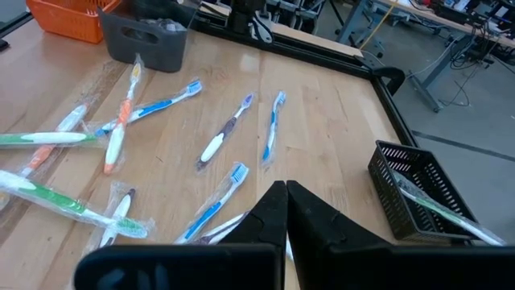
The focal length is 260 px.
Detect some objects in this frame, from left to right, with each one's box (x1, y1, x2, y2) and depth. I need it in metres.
green and white toothbrush: [0, 170, 148, 238]; 0.245 m
green and white toothbrush: [0, 131, 97, 146]; 0.295 m
orange and white toothbrush: [20, 102, 92, 177]; 0.331 m
orange plastic basket: [27, 0, 121, 44]; 0.422 m
blue and white toothbrush: [95, 80, 203, 136]; 0.438 m
dark gray plastic bin: [98, 0, 196, 72]; 0.433 m
orange and white toothbrush: [104, 54, 142, 174]; 0.318 m
blue and white toothbrush: [174, 163, 249, 244]; 0.344 m
blue and white toothbrush: [262, 91, 286, 164]; 0.498 m
black plastic basket: [369, 141, 476, 243]; 0.330 m
green and white toothbrush: [393, 171, 506, 246]; 0.394 m

